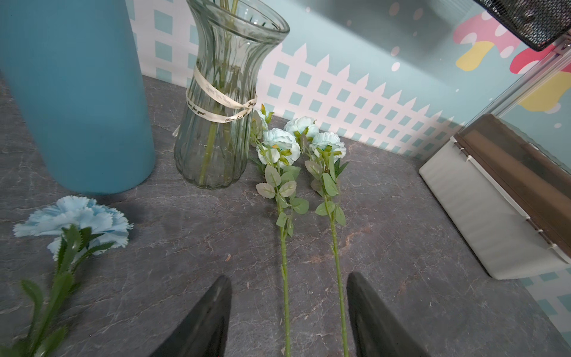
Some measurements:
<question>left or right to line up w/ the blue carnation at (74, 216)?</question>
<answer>left</answer>
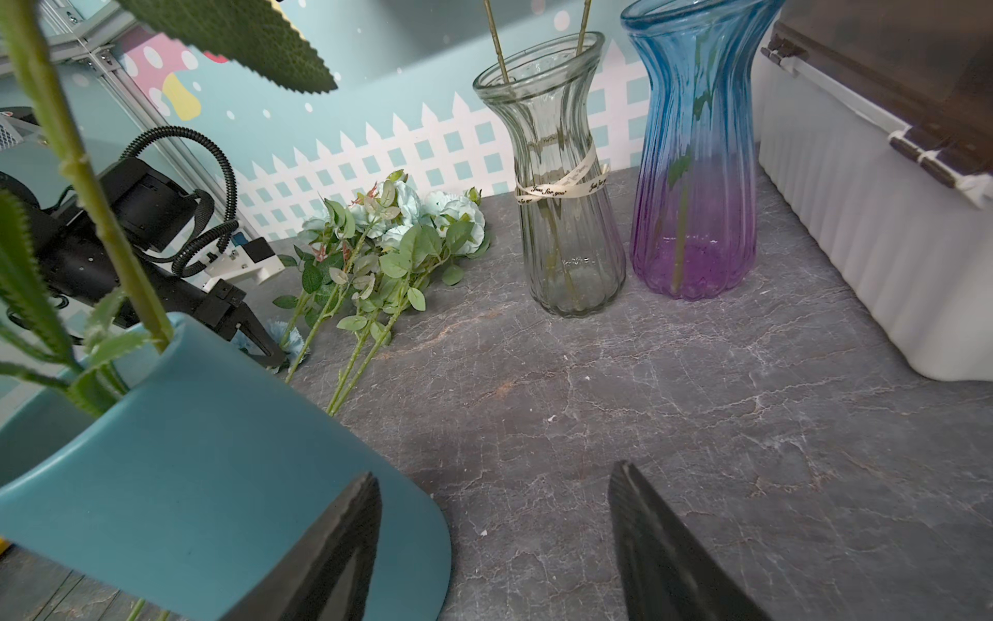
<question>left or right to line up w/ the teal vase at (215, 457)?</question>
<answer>left</answer>
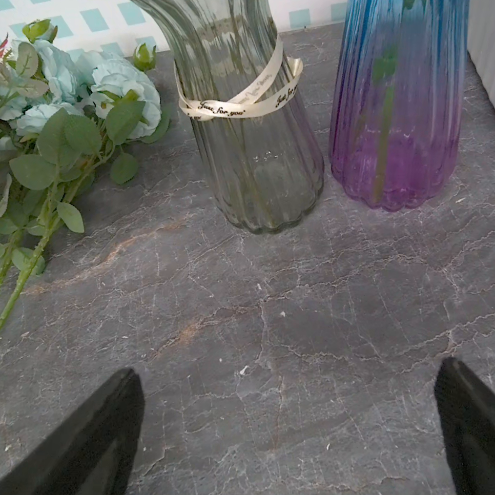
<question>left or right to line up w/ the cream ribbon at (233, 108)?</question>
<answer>left</answer>
